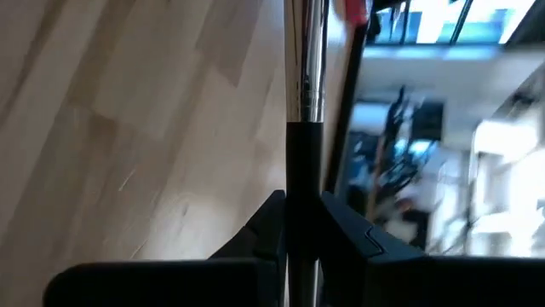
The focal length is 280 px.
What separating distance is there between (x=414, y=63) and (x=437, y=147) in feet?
3.540

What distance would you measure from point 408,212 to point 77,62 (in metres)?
3.647

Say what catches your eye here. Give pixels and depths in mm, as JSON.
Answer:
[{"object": "makeup brush", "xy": [304, 77], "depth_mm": 87}]

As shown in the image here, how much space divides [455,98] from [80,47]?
159.32 inches

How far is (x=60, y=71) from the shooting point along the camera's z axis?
83 millimetres

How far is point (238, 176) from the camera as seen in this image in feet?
0.641

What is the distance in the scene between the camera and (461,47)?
3.115 metres

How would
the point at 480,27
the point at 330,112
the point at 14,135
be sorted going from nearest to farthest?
1. the point at 14,135
2. the point at 330,112
3. the point at 480,27

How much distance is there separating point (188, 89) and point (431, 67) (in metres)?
3.897

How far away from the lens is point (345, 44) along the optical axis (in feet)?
1.563

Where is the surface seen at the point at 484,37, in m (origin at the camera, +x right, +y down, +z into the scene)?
(2.228, -1.250, 2.942)

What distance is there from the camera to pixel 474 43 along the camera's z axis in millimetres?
3020

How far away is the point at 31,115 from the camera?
0.256ft

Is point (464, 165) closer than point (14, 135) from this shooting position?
No

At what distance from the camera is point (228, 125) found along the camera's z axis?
0.175 meters

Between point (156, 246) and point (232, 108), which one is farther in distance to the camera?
point (232, 108)

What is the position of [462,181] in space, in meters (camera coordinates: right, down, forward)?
(2.235, 0.340, 3.314)

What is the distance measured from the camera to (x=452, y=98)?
340.3cm
